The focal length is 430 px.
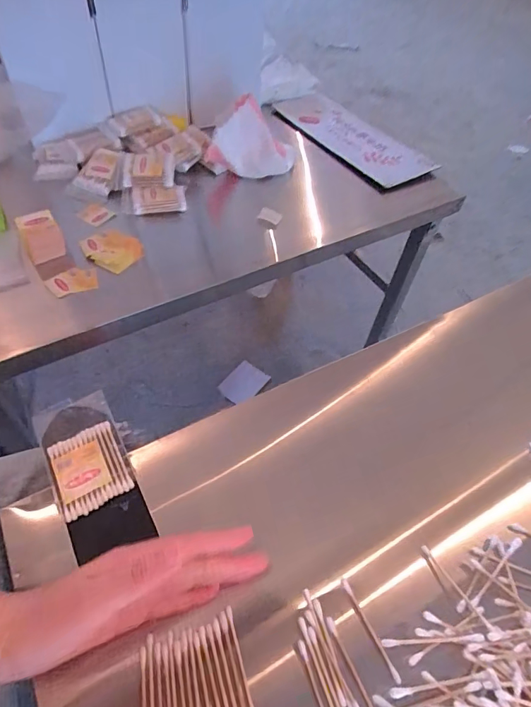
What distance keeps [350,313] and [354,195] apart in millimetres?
723

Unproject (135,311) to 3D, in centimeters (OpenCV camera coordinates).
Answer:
(-15.1, -4.9, 50.4)

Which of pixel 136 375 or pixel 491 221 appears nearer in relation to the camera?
pixel 136 375

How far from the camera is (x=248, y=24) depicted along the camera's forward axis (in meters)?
1.020

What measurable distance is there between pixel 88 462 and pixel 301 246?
0.446m

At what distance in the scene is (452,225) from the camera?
1498 mm

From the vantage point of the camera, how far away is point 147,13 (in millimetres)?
816

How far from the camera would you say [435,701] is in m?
0.286

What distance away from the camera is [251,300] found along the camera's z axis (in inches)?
48.85

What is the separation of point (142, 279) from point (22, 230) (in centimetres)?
15.7

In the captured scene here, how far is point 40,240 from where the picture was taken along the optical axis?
53.5 cm

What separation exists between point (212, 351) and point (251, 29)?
797 millimetres

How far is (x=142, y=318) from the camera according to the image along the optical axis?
520 mm

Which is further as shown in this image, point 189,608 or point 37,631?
point 189,608

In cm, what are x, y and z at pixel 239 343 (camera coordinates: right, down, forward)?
(-7.1, -2.6, 119.8)

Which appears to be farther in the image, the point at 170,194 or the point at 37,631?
the point at 170,194

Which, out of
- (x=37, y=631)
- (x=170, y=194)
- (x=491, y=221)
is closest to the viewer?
(x=37, y=631)

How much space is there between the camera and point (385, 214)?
0.684 m

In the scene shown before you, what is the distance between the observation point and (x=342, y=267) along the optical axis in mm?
1361

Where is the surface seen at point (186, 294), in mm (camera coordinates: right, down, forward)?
(-98, -73, 536)

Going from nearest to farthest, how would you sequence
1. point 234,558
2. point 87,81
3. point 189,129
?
point 234,558, point 189,129, point 87,81

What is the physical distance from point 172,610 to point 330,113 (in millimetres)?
914

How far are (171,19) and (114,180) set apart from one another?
16.53 inches
